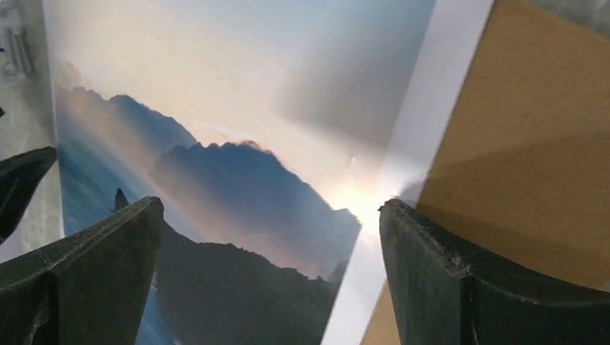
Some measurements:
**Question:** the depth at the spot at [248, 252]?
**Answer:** That's 0.225 m.

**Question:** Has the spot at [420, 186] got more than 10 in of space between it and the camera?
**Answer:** no

